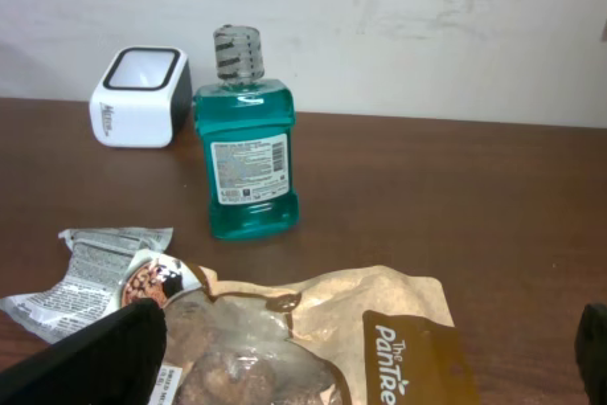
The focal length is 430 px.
Seen from the camera, which direction should I sweep my arm to get from the packet near (x=341, y=338) over to the blue bottle near (x=245, y=115): right or left?
Answer: left
If you cropped inward from the right edge of this photo, which would be cut off first, the packet near (x=341, y=338) or the blue bottle near (x=245, y=115)?
Answer: the packet
